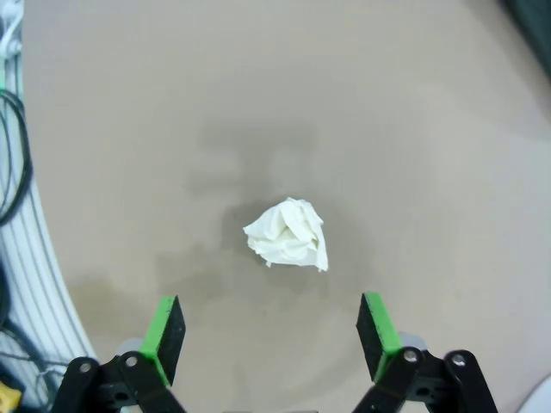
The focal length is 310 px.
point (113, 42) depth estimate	0.20 m.
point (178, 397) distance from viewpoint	0.23 m.
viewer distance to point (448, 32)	0.21 m.
